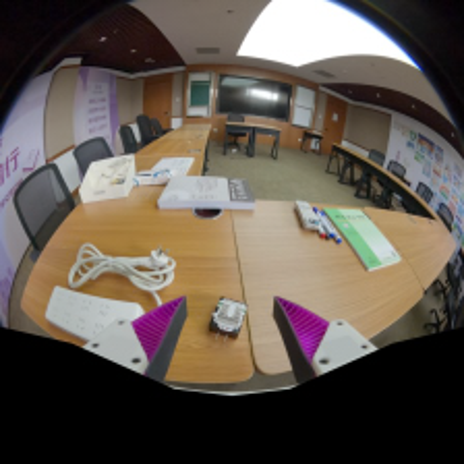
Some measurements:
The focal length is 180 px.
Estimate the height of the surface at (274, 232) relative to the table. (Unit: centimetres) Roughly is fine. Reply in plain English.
It's 0 centimeters up.

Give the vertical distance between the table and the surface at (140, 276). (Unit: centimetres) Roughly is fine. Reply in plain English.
It's 4 centimeters up.

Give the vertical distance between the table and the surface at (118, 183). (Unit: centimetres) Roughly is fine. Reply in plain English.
It's 5 centimeters up.

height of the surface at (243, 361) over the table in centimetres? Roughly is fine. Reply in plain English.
It's 0 centimeters up.

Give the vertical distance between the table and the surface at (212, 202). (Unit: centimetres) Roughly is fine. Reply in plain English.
Its height is 2 centimeters.

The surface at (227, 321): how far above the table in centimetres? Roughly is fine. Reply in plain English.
Its height is 3 centimeters.

